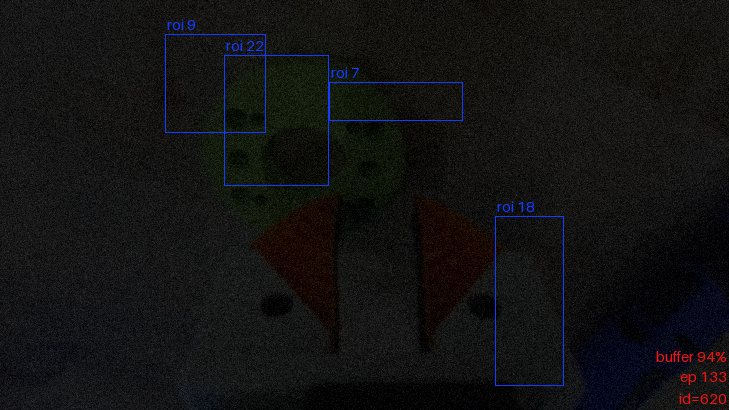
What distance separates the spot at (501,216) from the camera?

8.9 in

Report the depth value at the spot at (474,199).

8.7 in

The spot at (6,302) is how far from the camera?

10.0 in

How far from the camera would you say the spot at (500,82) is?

7.3 in

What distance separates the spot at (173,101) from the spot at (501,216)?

6.8 in

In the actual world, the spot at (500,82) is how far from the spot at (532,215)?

3.1 in

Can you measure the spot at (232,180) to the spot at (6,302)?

7.4 in

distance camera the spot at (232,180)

7.3 in

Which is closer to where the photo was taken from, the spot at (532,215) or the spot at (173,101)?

The spot at (173,101)

